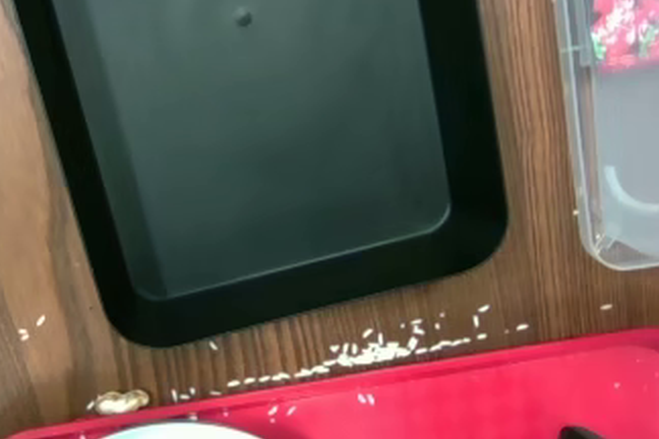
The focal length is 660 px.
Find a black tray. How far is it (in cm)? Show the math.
Pixel: (253, 66)
Endpoints: (45, 108), (481, 40)
Size in the image = sqrt((481 - 45)^2 + (108 - 40)^2) = 441 px
Actual size: about 21.0 cm
Depth = focal length * actual size / size in the image = 660 * 21.0 / 441 = 31.4 cm
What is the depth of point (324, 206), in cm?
33.2
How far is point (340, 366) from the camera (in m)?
0.351
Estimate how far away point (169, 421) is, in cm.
34.5
